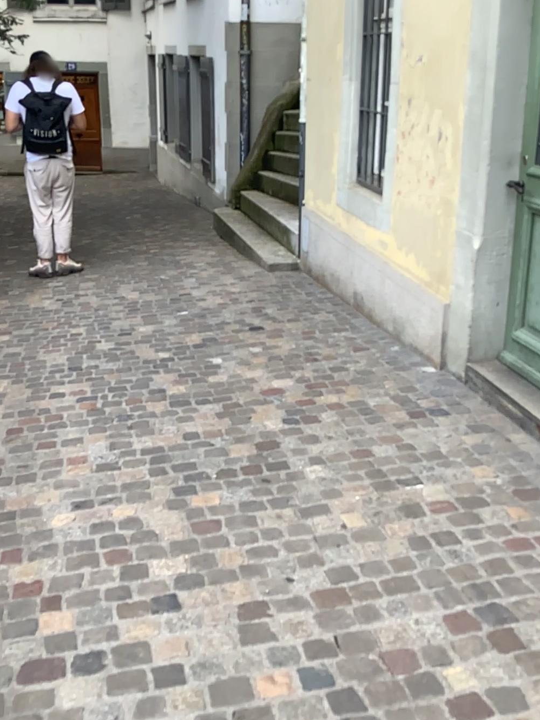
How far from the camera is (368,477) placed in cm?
315

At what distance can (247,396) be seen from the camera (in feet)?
13.1

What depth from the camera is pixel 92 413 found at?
12.7 feet

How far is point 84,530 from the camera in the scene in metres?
2.86

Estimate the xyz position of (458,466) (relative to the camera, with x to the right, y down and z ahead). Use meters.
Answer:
(0.70, 0.39, 3.22)

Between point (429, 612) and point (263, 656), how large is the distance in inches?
18.9

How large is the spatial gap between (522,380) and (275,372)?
3.89 ft

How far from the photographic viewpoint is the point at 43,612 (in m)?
2.43

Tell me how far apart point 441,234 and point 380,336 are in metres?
0.85

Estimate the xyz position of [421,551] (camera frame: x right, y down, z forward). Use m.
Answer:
(0.46, 0.58, 2.65)

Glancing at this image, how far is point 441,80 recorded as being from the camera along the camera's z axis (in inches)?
160

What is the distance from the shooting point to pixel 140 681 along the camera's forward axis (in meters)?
2.13

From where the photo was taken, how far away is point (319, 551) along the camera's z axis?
2.67 m

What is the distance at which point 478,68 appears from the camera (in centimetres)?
371

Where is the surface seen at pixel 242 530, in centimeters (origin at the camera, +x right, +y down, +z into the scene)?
(-9, 56, 282)
